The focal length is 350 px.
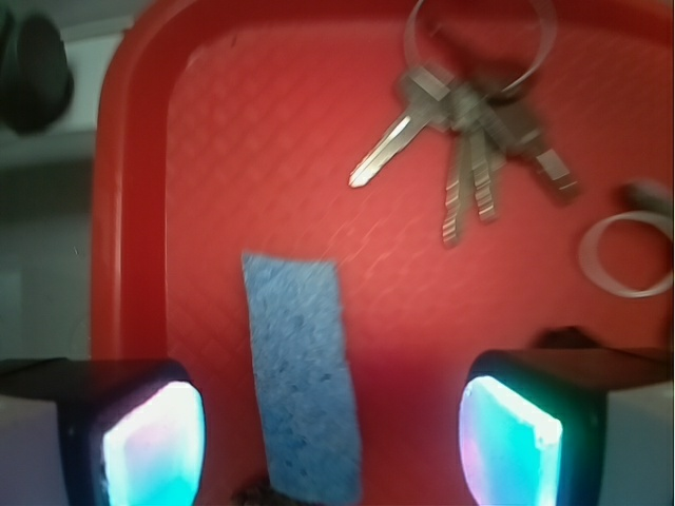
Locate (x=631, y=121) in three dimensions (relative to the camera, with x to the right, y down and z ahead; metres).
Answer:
(0.126, -0.055, 0.128)

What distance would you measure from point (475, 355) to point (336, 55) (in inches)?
4.72

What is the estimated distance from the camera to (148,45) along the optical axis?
116 millimetres

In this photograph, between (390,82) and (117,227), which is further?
(390,82)

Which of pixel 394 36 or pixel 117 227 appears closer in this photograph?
pixel 117 227

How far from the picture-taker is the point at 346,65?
0.128 metres

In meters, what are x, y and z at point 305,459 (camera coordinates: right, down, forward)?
(-0.004, 0.054, 0.092)

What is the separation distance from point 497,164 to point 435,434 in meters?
0.097

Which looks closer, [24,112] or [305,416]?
[305,416]

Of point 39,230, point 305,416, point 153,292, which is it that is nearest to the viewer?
point 305,416

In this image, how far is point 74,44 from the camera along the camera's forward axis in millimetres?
137

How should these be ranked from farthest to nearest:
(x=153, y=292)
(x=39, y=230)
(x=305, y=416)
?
(x=39, y=230) > (x=153, y=292) > (x=305, y=416)

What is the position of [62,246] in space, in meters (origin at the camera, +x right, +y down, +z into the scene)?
(-0.108, -0.005, 0.139)

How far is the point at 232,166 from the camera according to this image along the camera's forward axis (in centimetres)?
12.3

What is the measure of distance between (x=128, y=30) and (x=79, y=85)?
0.124 feet

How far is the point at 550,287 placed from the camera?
0.391 feet

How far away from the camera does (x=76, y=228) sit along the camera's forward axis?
0.456ft

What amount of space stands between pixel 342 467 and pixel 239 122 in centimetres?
11.6

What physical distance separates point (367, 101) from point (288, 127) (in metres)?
0.031

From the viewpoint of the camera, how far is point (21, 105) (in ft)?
0.392

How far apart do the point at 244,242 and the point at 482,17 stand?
0.129 m

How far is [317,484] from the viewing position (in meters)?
0.090

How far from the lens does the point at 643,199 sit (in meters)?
0.115
